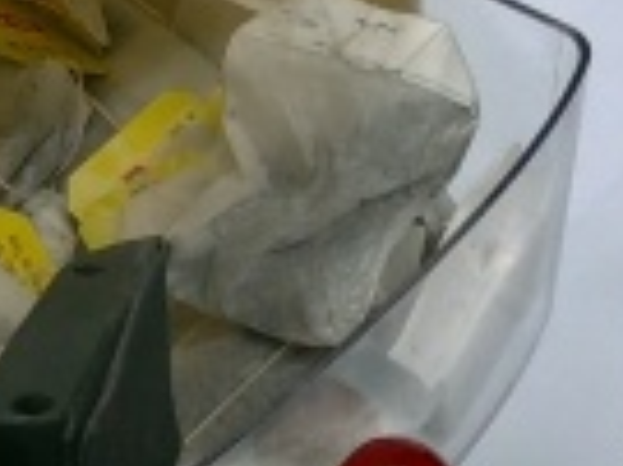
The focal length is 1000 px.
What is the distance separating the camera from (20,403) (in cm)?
7.2

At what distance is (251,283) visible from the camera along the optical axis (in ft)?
0.515

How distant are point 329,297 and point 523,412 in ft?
0.497

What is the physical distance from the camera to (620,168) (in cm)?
35.1

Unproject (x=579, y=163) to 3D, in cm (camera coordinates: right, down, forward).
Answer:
(9.6, -2.5, 35.6)

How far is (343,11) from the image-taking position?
0.526ft

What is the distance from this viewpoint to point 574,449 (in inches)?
10.76

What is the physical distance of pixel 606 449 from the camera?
27.2 centimetres

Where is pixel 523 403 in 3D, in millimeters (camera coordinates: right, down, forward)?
(61, 49, 286)

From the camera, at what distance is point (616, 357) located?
29.3 cm

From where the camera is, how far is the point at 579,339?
29.9 cm

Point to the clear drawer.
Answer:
[505, 223]
